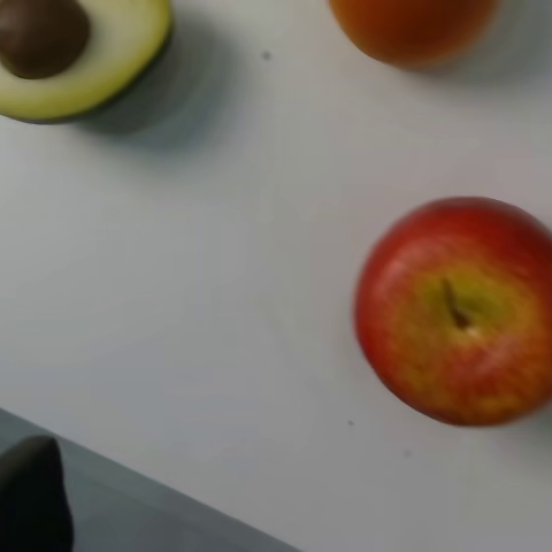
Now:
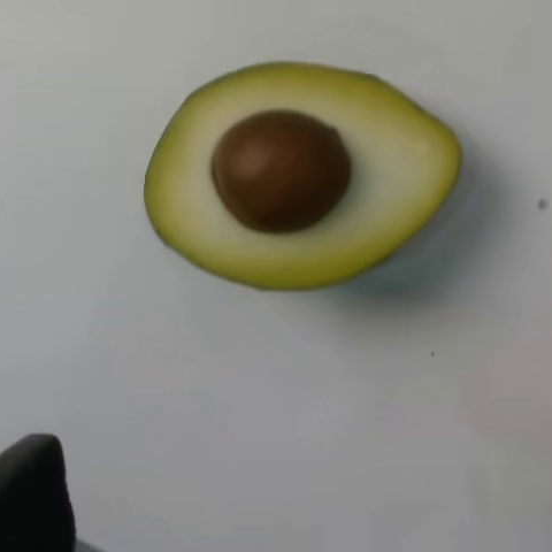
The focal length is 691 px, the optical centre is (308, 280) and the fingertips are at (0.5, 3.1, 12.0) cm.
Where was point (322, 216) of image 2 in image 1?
[72, 62]
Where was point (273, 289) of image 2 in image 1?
[41, 121]
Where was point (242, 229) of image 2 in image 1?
[13, 78]
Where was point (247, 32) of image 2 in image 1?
out of view
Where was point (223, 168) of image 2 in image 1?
out of view
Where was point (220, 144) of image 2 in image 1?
out of view
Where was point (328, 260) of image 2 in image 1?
[80, 95]
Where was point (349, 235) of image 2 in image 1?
[94, 75]
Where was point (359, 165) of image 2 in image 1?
[95, 21]
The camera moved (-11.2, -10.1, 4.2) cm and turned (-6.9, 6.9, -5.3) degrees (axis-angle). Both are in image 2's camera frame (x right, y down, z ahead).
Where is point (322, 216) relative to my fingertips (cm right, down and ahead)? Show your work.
Same point in image 1: (72, 62)
Lens distortion: small
Corrected for the turn = (72, 62) rotated by (6.9, -6.9, 5.3) degrees = (-12, -75)
Disparity in x = -12 - 322 = -334 px
Pixels from centre = -12 - 308 = -320 px
Depth = (focal length * move right - pixels from centre * move ahead) / disparity = (691 * (-11.2) - (-320) * 4.2) / (-334) = (-7739.2 - (-1344)) / (-334) = -6395.2 / (-334) = 19.1 cm
Right of the camera = (x - centre x) * depth / focal length = (322 - 308) * 19.1 / 691 = 0.4 cm
Down from the camera = (y - centre y) * depth / focal length = (216 - 280) * 19.1 / 691 = -1.8 cm
From the fingertips = (right, down, depth) - fingertips = (0.4, -1.8, 19.1) - (0.5, 3.1, 12.0) = (-0.1, -4.9, 7.1) cm
Between the fingers? no
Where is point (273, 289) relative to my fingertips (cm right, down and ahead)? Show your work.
Same point in image 1: (41, 121)
Lens distortion: small
Corrected for the turn = (41, 121) rotated by (6.9, -6.9, 5.3) degrees = (-51, -12)
Disparity in x = -51 - 273 = -324 px
Pixels from centre = -51 - 308 = -359 px
Depth = (focal length * move right - pixels from centre * move ahead) / disparity = (691 * (-11.2) - (-359) * 4.2) / (-324) = (-7739.2 - (-1507.8)) / (-324) = -6231.4 / (-324) = 19.2 cm
Right of the camera = (x - centre x) * depth / focal length = (273 - 308) * 19.2 / 691 = -1.0 cm
Down from the camera = (y - centre y) * depth / focal length = (289 - 280) * 19.2 / 691 = 0.3 cm
From the fingertips = (right, down, depth) - fingertips = (-1.0, 0.3, 19.2) - (0.5, 3.1, 12.0) = (-1.5, -2.8, 7.2) cm
Between the fingers? no
